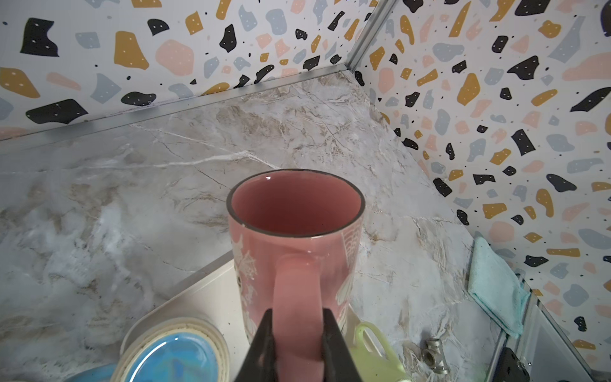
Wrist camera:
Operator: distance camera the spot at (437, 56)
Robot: about 20.4 inches
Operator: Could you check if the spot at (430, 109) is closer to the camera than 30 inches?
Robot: yes
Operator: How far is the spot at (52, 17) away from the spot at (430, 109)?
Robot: about 27.6 inches
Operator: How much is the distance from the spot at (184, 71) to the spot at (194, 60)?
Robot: about 1.0 inches
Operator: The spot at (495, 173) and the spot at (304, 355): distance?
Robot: about 26.8 inches
